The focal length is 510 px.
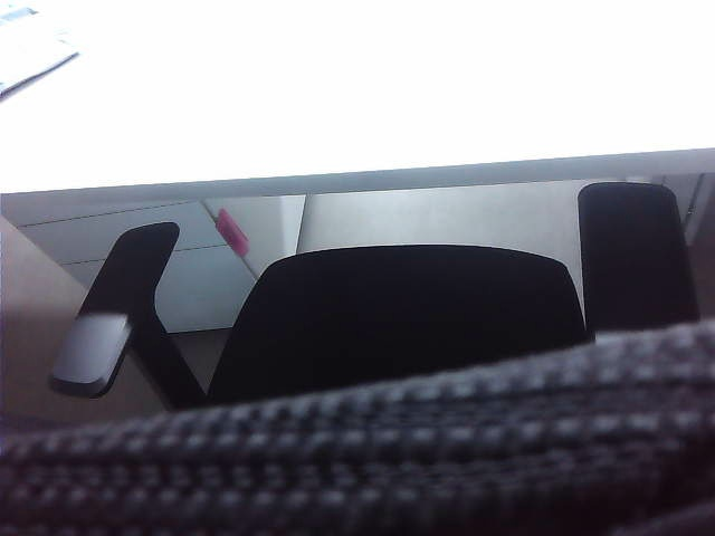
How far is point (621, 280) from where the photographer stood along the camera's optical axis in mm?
470

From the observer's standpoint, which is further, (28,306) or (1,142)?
(28,306)

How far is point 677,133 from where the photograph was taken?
1.256ft

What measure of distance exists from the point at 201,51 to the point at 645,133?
0.533 m

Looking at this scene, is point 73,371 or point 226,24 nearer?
point 73,371

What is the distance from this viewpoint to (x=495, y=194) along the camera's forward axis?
1410mm

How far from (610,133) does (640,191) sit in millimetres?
171

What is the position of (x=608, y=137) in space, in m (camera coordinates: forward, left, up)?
(0.395, -0.189, 0.099)

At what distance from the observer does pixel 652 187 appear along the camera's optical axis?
0.540 meters

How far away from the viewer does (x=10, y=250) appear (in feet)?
6.020

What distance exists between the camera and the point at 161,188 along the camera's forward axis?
1.625ft

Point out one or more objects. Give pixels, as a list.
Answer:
- seat [402,313]
- mesh [391,448]

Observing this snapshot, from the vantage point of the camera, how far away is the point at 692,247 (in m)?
1.267

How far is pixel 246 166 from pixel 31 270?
5.309 ft

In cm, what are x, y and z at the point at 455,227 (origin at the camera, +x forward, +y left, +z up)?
(137.2, -24.7, 10.6)

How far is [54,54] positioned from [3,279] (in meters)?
1.304

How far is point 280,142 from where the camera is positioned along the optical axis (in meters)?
0.490

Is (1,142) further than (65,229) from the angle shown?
No
